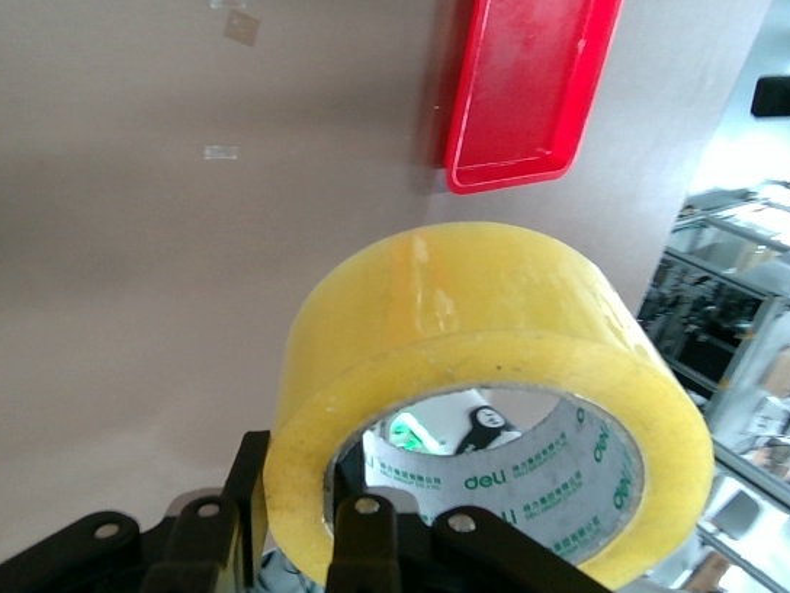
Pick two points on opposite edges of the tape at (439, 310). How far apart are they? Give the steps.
Real size: about 9.3 cm
Opposite edges: (279, 400), (694, 408)
Apparent size = sqrt((694 - 279)^2 + (408 - 400)^2) = 415 px
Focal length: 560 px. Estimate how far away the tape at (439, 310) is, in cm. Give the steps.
Depth = focal length * real size / apparent size = 560 * 9.3 / 415 = 12.5 cm
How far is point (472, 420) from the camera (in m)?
0.80
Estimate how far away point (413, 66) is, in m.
0.61
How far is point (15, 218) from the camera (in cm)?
44.9
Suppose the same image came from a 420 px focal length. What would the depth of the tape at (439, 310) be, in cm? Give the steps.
Depth = focal length * real size / apparent size = 420 * 9.3 / 415 = 9.4 cm
